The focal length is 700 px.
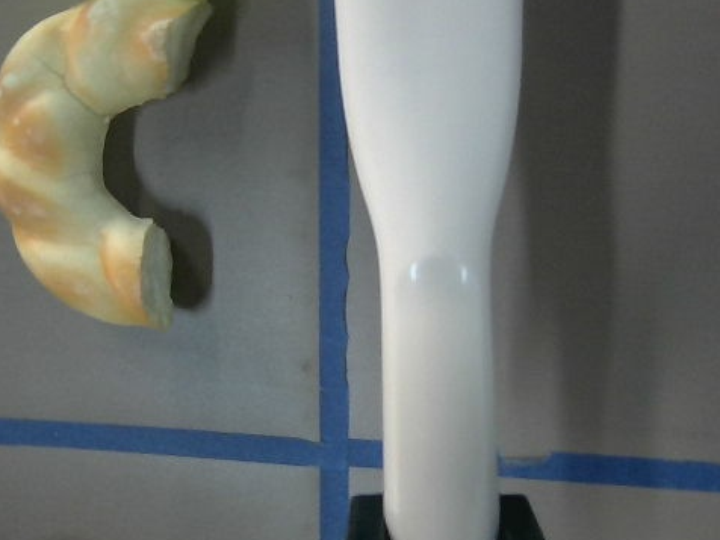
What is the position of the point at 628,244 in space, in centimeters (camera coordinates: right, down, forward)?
(8.1, -0.8, 20.7)

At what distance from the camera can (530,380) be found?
21.9 centimetres

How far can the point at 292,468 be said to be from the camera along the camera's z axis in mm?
238

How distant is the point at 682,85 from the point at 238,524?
202mm

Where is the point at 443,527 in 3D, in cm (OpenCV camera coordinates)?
(1.6, 5.0, 13.4)

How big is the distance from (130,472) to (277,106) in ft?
0.450

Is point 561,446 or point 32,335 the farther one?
point 32,335

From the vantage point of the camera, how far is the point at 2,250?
24.7 cm

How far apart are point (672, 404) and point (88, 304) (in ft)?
0.603

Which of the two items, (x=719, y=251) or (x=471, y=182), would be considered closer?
(x=471, y=182)

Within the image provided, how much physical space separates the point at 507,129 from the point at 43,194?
143mm

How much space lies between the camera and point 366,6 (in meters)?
0.141

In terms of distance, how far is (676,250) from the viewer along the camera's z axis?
0.673ft

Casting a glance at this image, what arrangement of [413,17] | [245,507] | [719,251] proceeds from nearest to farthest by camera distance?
[413,17] < [719,251] < [245,507]

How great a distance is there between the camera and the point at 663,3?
0.197m

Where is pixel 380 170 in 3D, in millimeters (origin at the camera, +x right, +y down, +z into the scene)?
(4, -21, 144)

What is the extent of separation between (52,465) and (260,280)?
0.105 meters

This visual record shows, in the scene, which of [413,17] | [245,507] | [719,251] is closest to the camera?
[413,17]

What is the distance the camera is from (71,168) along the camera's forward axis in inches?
8.52

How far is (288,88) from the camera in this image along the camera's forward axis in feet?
0.723

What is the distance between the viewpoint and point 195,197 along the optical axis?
231 millimetres

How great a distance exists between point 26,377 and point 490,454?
0.183 m

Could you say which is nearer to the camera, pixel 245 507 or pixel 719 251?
pixel 719 251
